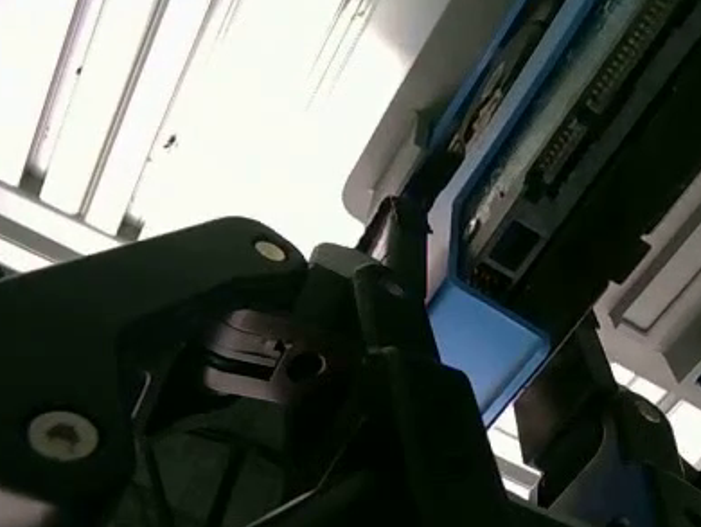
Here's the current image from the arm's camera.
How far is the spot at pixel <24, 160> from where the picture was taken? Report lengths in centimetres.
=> 29.1
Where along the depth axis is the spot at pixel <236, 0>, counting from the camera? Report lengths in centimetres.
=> 25.7
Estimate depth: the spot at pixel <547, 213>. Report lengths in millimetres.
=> 114
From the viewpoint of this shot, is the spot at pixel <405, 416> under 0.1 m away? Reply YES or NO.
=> YES.
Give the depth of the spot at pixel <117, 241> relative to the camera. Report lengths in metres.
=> 0.304
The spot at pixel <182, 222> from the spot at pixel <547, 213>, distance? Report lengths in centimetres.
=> 20.7
